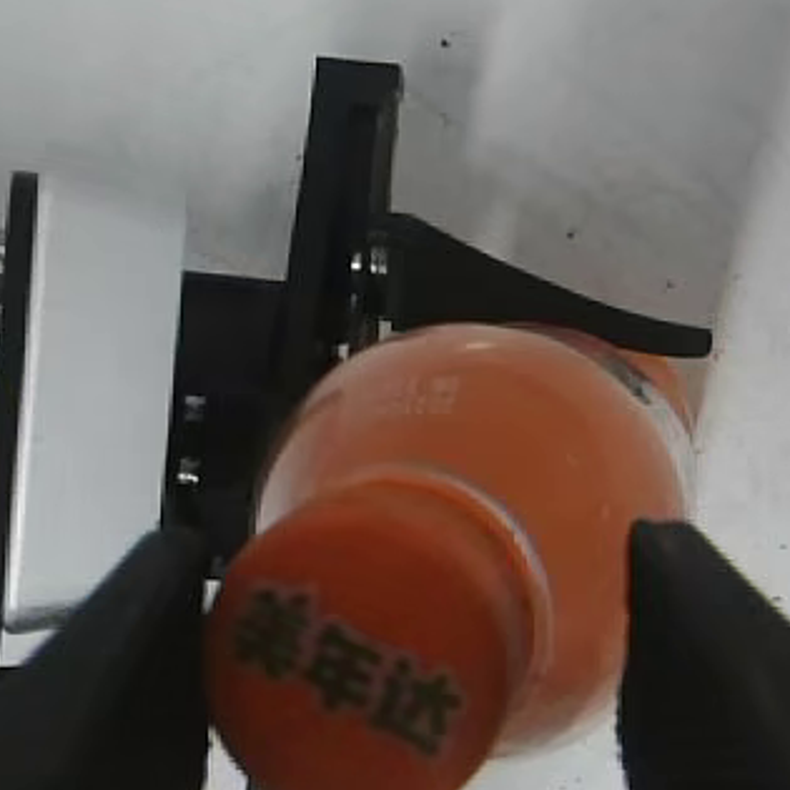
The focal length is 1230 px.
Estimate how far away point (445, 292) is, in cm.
27.7
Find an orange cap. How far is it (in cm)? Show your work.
Position in the image: (367, 638)
Edge pixels: (221, 591), (511, 703)
Size in pixels = √((511 − 221)² + (703 − 591)²) = 311 px
True size ≈ 3.0 cm
Distance from the camera = focal length × true size / size in pixels = 1230 × 3.0 / 311 = 11.9 cm
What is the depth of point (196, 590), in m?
0.108
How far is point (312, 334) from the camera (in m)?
0.273
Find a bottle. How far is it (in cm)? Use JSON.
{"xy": [417, 620], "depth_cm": 11.8}
